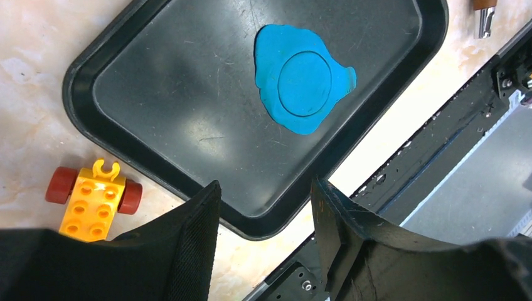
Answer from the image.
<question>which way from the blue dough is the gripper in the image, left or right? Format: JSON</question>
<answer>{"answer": "left"}</answer>
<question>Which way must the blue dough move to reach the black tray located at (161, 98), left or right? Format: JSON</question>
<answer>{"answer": "left"}</answer>
